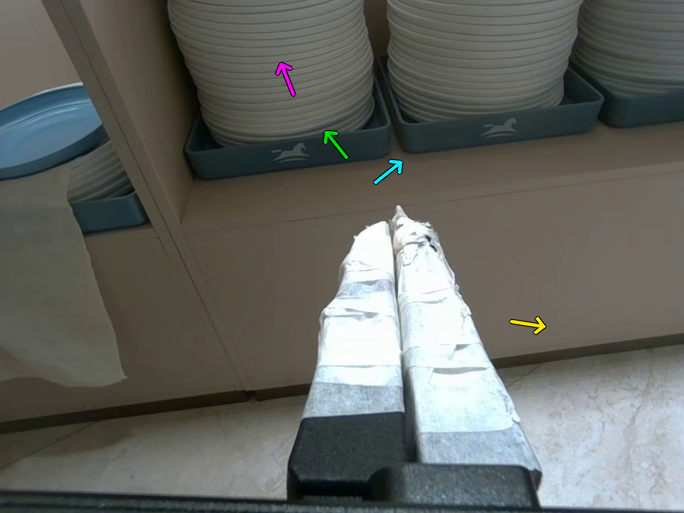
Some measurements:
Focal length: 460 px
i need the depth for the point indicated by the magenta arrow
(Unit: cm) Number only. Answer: 50.7
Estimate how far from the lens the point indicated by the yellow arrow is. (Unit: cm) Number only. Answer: 70.0
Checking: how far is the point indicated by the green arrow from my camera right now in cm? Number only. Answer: 57.0
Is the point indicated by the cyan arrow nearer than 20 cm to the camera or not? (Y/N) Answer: N.
